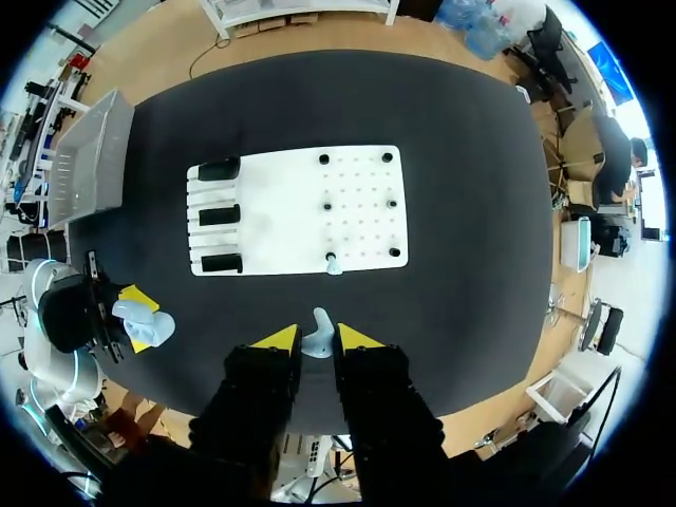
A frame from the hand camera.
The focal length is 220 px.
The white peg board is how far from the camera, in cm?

27.5 centimetres

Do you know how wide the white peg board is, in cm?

15.8 centimetres

